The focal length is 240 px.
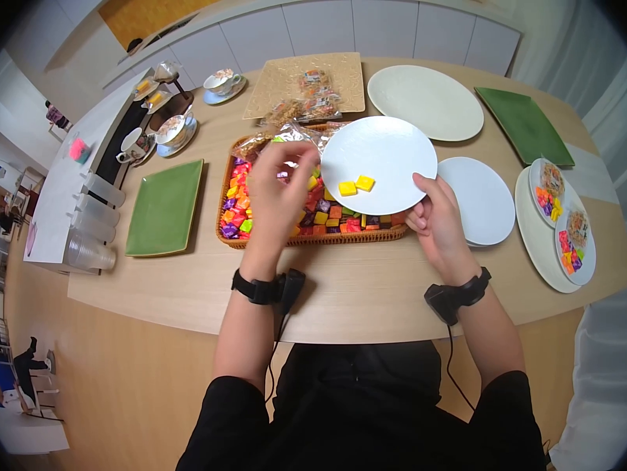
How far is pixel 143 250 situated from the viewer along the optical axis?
468 mm

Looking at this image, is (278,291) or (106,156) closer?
(278,291)

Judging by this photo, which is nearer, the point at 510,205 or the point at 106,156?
the point at 510,205

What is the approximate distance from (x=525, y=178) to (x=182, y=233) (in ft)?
2.527

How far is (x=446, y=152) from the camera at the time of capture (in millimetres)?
444

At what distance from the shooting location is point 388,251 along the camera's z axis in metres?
0.397

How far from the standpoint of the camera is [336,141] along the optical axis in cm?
36.7

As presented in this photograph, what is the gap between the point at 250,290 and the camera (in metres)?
0.321

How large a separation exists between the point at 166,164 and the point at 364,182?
57.9 centimetres

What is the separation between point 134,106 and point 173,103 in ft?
0.511

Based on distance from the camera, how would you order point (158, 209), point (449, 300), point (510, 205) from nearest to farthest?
point (449, 300), point (510, 205), point (158, 209)

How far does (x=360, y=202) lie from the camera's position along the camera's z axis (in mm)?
331

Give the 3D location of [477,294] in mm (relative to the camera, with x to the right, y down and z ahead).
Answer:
(235, 82, 281)

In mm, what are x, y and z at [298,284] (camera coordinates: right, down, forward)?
(-22, 74, 358)

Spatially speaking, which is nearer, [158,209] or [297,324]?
[297,324]

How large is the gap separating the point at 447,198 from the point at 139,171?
0.816m

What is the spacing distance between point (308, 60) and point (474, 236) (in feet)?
2.137

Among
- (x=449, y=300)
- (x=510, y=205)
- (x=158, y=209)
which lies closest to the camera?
(x=449, y=300)

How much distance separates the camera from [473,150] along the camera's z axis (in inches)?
17.31

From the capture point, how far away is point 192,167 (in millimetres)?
516

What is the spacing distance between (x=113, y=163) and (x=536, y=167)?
1173 mm

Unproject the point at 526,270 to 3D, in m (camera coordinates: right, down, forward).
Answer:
(0.419, 0.062, 0.331)

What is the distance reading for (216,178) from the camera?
52.3 cm
